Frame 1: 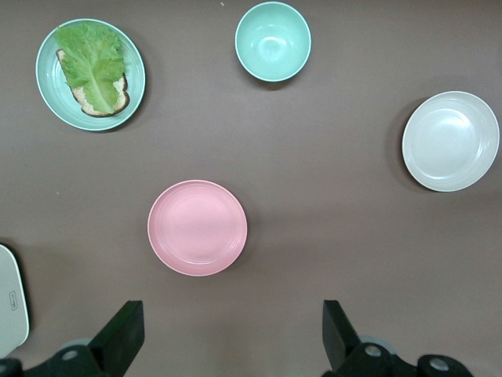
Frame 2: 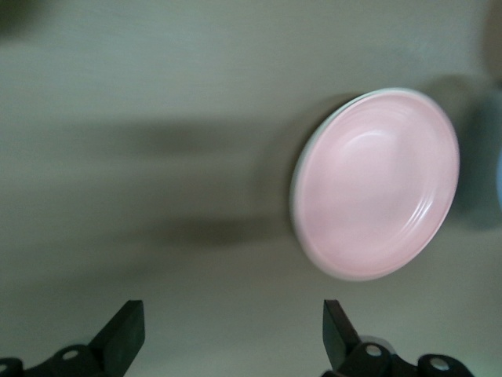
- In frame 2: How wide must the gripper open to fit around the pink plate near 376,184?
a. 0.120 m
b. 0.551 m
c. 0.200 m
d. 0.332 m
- c.
